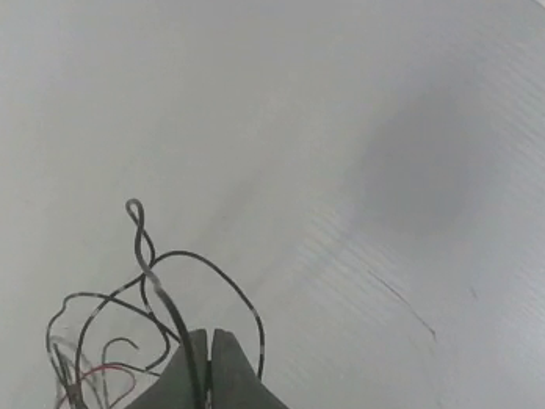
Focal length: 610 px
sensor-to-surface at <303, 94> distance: 31 cm
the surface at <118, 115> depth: 34 cm
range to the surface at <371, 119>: 30 cm
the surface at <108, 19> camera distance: 34 cm
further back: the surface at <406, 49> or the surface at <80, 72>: the surface at <80, 72>
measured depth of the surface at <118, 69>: 34 cm
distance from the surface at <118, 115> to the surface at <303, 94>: 11 cm
